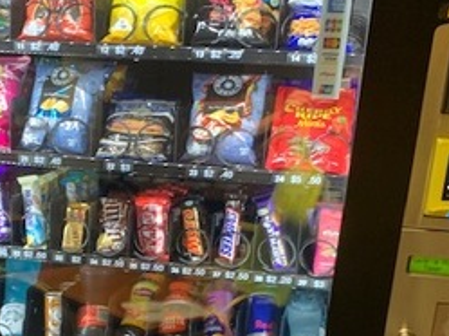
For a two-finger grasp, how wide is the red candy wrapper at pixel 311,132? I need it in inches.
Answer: approx. 5.8 in
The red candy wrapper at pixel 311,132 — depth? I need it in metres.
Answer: approx. 1.957 m
